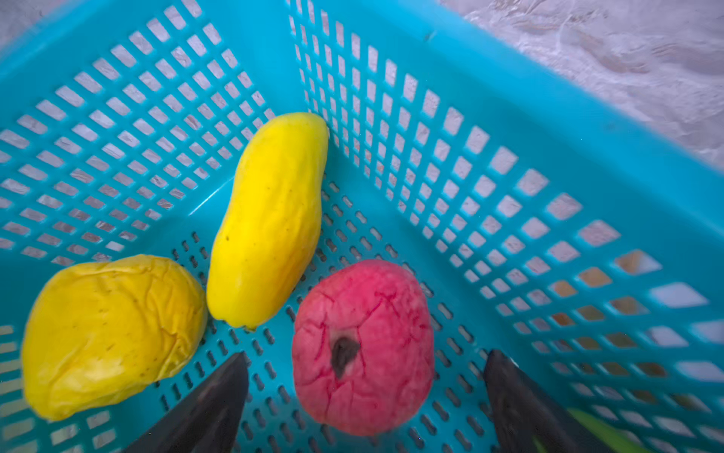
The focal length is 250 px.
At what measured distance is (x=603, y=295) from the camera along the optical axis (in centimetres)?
8.1

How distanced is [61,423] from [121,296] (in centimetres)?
7.4

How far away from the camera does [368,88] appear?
12.3cm

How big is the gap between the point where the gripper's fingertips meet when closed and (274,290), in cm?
5.7

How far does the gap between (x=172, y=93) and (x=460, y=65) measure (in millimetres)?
159

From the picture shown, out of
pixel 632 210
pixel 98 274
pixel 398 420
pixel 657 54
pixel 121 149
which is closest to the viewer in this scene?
pixel 632 210

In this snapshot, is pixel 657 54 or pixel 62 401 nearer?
pixel 62 401

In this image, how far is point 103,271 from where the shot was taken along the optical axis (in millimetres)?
124

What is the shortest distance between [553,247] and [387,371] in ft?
0.238

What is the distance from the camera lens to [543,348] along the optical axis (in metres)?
0.123

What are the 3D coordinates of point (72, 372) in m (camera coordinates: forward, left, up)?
(0.107, 0.123, -0.060)

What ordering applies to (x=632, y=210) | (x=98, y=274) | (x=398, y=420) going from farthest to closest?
(x=98, y=274)
(x=398, y=420)
(x=632, y=210)

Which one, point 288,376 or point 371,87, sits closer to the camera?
point 371,87

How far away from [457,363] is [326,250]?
0.324 ft

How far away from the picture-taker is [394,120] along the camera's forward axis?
0.374 ft

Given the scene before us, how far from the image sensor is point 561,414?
0.065 m

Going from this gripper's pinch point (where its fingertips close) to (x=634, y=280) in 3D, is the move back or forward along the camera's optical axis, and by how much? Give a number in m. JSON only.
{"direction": "back", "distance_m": 0.023}

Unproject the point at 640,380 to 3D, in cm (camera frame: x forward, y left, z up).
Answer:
(8.7, -9.5, -5.2)

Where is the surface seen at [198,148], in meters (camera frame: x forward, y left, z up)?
(0.178, 0.116, 0.047)

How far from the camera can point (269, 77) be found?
0.167 meters

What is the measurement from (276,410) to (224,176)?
153 mm

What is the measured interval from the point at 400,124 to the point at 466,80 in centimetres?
4.1

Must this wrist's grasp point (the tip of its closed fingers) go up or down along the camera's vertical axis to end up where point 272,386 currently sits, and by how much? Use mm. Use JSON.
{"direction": "down", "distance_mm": 41}

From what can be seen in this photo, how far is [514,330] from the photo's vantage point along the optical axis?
0.130 m

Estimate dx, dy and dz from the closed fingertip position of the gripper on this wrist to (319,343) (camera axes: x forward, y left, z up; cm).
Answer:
(0.2, 1.6, 0.7)

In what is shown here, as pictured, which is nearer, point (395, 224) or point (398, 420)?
point (398, 420)

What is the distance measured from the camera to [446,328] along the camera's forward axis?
0.146 m
